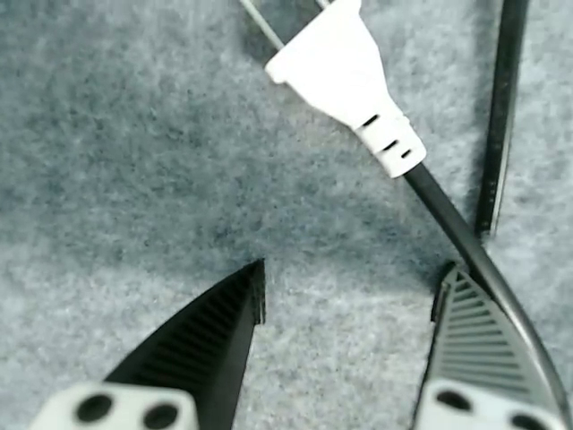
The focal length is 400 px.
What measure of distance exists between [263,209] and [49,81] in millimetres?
61

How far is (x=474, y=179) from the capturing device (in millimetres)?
106

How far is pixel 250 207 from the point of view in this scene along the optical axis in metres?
0.110

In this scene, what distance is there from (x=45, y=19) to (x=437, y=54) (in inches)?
3.62

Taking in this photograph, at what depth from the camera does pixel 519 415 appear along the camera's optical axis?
0.069 metres

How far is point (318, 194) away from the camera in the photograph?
4.26 inches

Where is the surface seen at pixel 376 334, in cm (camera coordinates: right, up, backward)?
(2.8, -3.6, -12.4)

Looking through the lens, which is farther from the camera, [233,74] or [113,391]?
[233,74]

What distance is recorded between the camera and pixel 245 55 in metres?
0.096

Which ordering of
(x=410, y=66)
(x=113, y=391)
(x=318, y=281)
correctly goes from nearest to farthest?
1. (x=113, y=391)
2. (x=410, y=66)
3. (x=318, y=281)

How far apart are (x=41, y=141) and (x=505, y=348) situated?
0.121 meters

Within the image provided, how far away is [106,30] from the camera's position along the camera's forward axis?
9.5 centimetres

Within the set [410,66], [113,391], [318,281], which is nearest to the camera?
[113,391]

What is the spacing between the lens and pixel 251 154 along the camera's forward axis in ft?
0.344

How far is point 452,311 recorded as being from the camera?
9.9cm

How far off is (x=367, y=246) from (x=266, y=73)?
54 mm

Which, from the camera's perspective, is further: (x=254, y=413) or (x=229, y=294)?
(x=254, y=413)

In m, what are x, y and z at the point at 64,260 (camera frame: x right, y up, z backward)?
(-0.063, -0.013, -0.116)

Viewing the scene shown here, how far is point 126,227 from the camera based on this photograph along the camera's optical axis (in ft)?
0.369

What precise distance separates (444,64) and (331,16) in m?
0.032

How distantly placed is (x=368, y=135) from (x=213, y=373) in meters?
0.062

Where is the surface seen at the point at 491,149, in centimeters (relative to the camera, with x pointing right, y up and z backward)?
(5.1, 1.6, -10.0)
